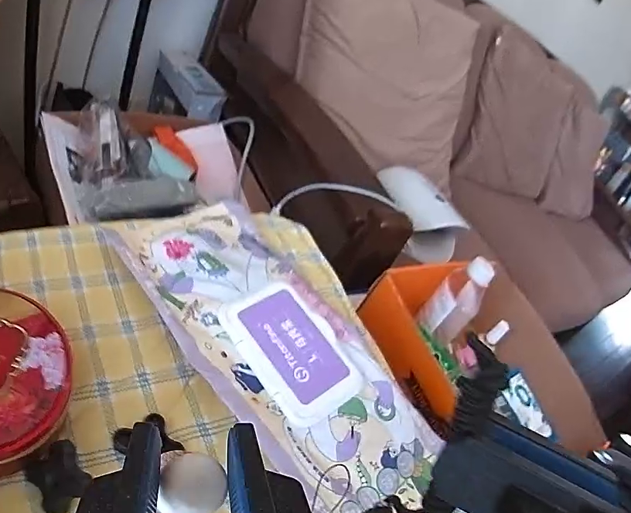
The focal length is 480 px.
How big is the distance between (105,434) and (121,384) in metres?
0.038

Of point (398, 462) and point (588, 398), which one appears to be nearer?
point (398, 462)

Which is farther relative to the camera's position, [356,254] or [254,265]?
[356,254]

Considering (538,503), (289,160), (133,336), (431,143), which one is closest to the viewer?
(538,503)

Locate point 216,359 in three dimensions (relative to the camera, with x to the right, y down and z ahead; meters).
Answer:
(-0.068, 0.071, 0.321)

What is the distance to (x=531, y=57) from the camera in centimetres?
138.2

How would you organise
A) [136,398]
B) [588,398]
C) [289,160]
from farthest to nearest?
[289,160], [588,398], [136,398]

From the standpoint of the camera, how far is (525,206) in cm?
157.5

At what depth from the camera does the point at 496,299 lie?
642 mm

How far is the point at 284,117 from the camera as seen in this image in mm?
768

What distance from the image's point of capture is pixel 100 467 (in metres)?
0.242

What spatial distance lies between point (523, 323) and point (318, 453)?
428 mm

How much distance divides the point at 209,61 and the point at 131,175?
0.536 metres

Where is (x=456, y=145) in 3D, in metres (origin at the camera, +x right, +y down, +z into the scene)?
(0.437, -0.334, 1.380)

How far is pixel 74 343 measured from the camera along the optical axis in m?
0.292

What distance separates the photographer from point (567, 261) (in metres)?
1.465

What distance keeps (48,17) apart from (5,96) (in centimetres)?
19.3

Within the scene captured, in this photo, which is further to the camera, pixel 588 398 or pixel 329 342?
pixel 588 398

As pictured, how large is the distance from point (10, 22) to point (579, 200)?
205.4cm

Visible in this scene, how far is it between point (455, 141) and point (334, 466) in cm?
124.4

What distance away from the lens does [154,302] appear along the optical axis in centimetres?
32.5

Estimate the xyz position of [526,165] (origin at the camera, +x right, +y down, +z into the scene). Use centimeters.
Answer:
(75.3, -32.5, 154.1)

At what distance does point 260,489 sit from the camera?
89 millimetres
